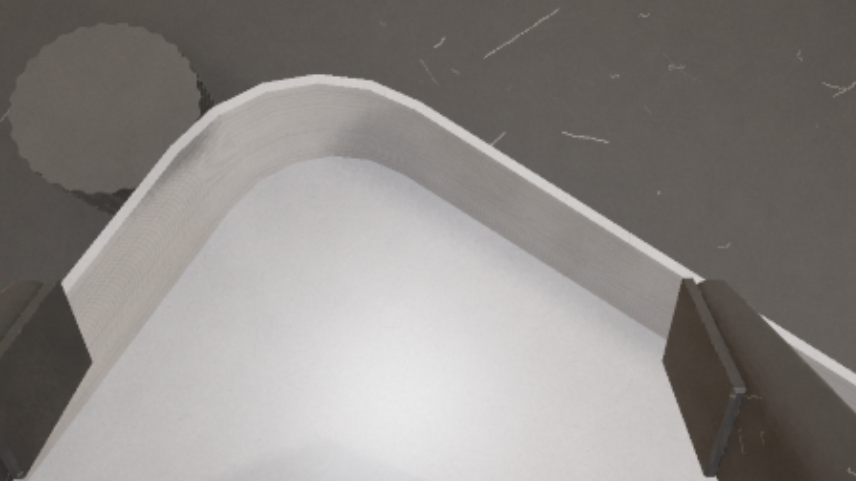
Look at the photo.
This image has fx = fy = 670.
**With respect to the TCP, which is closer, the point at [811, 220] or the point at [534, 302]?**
point at [534, 302]

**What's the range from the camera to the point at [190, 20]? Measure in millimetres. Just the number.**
202

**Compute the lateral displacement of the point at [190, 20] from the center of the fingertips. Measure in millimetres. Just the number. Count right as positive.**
-66

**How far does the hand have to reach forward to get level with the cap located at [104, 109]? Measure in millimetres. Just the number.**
73

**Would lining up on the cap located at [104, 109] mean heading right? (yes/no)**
No.

